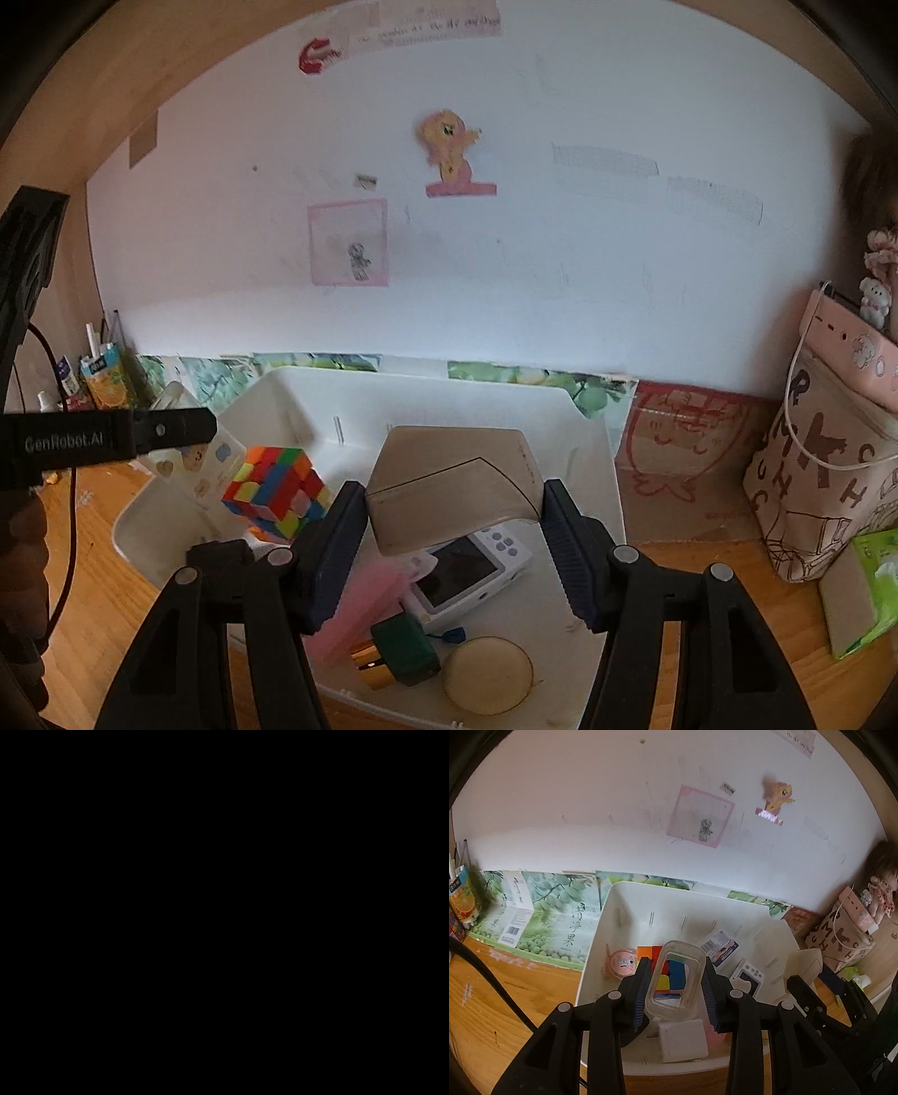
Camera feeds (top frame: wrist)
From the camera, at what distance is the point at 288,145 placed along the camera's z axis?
0.208 meters

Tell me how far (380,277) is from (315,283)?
0.063 metres

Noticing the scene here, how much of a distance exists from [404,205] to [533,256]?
0.331ft

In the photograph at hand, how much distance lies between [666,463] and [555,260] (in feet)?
0.719

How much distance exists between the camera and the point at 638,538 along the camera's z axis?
237mm

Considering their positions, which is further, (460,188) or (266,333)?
(266,333)

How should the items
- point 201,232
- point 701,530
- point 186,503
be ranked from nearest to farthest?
point 186,503 → point 701,530 → point 201,232

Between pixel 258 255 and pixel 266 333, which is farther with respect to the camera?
pixel 266 333

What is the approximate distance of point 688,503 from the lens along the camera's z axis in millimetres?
258

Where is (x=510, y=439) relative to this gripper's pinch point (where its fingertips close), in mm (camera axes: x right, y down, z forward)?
(19, -21, -7)

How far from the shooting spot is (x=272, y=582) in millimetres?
63

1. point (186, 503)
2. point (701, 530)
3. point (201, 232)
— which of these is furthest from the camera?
point (201, 232)

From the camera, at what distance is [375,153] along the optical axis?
8.13 inches

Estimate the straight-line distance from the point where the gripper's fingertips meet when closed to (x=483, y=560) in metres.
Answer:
0.109

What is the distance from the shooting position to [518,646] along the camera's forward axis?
16.6cm

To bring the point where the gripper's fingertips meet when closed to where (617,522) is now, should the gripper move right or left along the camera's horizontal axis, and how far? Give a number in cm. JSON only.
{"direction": "right", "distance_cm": 8.4}

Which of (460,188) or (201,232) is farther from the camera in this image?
(201,232)

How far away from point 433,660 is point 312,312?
28.2 cm

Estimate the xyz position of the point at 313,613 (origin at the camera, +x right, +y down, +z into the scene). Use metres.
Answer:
(-0.032, 0.049, 0.063)

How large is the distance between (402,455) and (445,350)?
0.170 m

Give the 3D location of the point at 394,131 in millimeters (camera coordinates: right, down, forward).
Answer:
(-43, -193, 194)

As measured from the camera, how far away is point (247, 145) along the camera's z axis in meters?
0.209

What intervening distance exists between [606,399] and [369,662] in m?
0.251

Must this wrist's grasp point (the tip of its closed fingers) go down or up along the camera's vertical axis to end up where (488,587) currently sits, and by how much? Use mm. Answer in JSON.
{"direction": "down", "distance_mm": 82}

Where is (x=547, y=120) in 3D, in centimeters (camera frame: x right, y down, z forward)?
(6.2, -18.7, 17.2)

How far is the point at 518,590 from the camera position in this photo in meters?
0.212

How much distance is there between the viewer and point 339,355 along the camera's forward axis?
0.303 m
